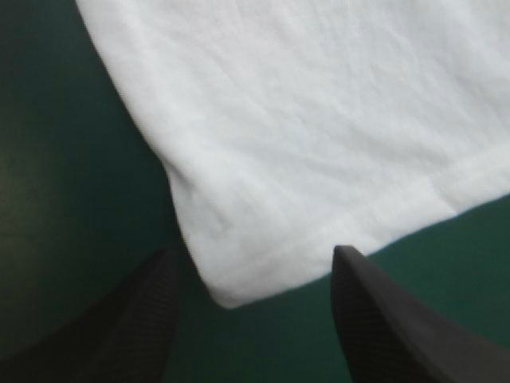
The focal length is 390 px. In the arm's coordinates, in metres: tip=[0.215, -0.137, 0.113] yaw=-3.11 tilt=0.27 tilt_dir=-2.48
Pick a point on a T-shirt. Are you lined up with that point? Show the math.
T-shirt: pixel (308, 125)
Where the gripper would land: (236, 236)
Error right in the picture ≈ 0.029 m
Error up in the picture ≈ 0.041 m
Picture right, in the arm's axes = (cos(yaw), sin(yaw)) = (cos(-3.11), sin(-3.11)) = (-1.000, -0.032)
Picture up, in the arm's axes = (-sin(yaw), cos(yaw)) = (0.032, -1.000)
Move = error right × picture right + error up × picture up = 0.029 × (-1.000, -0.032) + 0.041 × (0.032, -1.000) = (-0.028, -0.042) m
Goal = tip + move = (0.215, -0.137) + (-0.028, -0.042) = (0.187, -0.179) m
Length of the move = √((-0.028)² + (-0.042)²) = 0.050 m
Lined up (within 0.02 m)? 0.050 ≥ 0.02, so no
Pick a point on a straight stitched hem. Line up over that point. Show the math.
Straight stitched hem: pixel (476, 179)
Where the gripper would land: (236, 236)
Error right in the picture ≈ 0.105 m
Error up in the picture ≈ 0.015 m
Picture right, in the arm's axes = (cos(yaw), sin(yaw)) = (cos(-3.11), sin(-3.11)) = (-1.000, -0.032)
Picture up, in the arm's axes = (-sin(yaw), cos(yaw)) = (0.032, -1.000)
Move = error right × picture right + error up × picture up = 0.105 × (-1.000, -0.032) + 0.015 × (0.032, -1.000) = (-0.105, -0.018) m
Goal = tip + move = (0.215, -0.137) + (-0.105, -0.018) = (0.110, -0.155) m
Length of the move = √((-0.105)² + (-0.018)²) = 0.107 m
Lined up before the move (within 0.02 m)? 0.107 ≥ 0.02, so no
